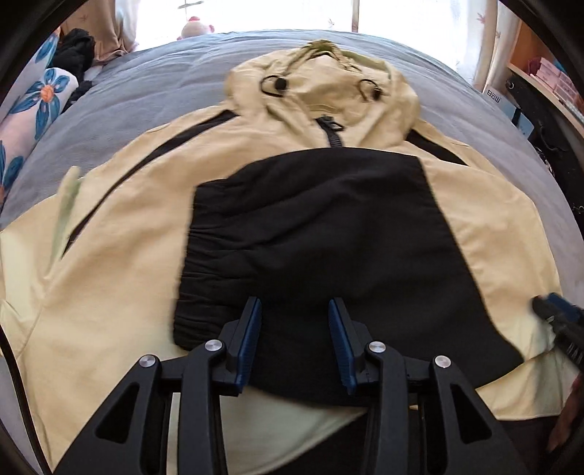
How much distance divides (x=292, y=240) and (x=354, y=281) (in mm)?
43

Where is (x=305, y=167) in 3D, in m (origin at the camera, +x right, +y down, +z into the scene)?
(0.011, -0.059, 0.156)

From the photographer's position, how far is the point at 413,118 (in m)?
0.20

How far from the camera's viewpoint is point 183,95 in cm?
25.1

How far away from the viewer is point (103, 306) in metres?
0.11

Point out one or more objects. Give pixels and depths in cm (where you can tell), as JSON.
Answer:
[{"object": "bed", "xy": [153, 69]}, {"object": "rolled floral quilt", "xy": [33, 110]}, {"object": "jacket", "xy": [120, 234], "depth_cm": 13.0}]

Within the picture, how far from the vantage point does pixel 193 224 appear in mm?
136

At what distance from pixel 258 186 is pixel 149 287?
98 mm

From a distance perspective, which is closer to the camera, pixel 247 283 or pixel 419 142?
pixel 247 283

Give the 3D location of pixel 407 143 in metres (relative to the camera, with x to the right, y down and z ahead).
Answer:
(0.126, -0.113, 0.200)

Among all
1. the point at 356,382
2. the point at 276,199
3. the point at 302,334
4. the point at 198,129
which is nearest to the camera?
the point at 356,382

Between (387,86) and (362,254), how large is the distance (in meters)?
0.23

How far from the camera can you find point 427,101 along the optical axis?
0.931 ft

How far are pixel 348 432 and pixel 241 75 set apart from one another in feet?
1.09

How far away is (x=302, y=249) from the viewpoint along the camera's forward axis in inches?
5.02

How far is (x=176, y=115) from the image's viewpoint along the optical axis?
0.732ft

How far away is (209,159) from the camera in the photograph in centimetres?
16.1
